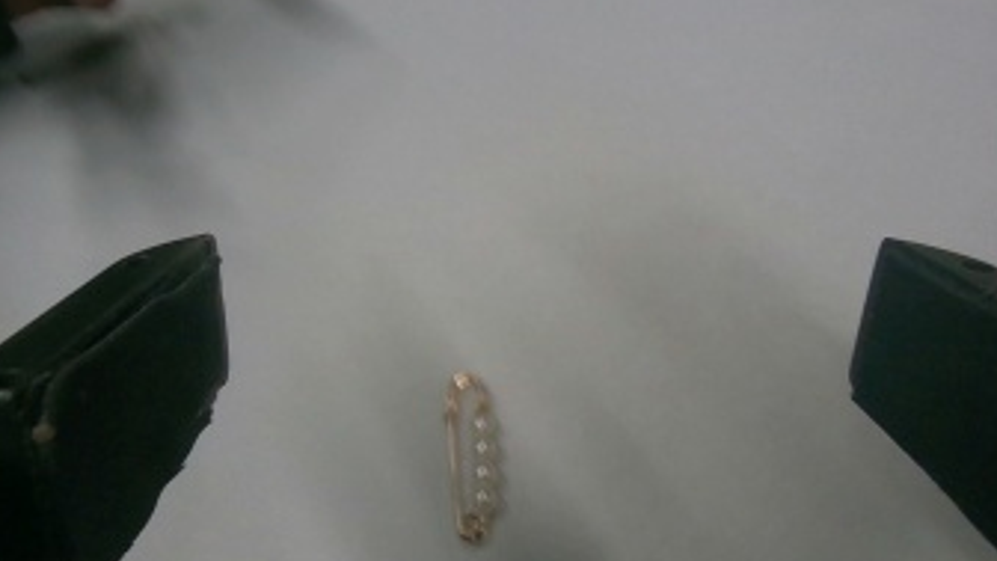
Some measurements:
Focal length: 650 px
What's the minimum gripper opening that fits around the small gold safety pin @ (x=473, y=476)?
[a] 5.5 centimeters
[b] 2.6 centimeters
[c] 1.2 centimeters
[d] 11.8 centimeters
[c]
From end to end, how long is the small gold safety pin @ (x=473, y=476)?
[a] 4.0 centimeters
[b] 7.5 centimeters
[a]
